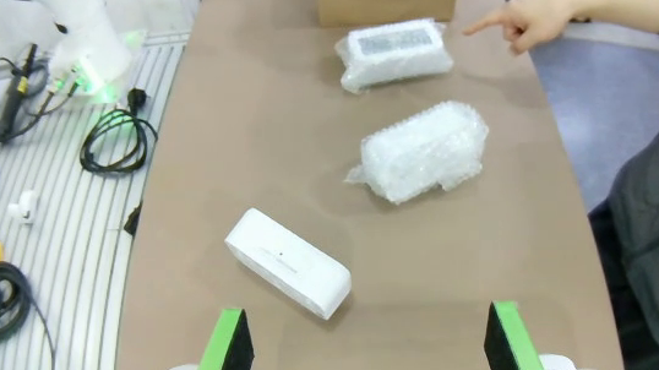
1. Check the length of the smooth white rounded-rectangular block at pixel [297, 267]. Answer in centimeters.
13.6 cm
2. What is the depth value of the smooth white rounded-rectangular block at pixel [297, 267] in centimeters?
43.7 cm
3. Before the grasp: does the smooth white rounded-rectangular block at pixel [297, 267] fit within a 2.3 cm grip aperture?
no
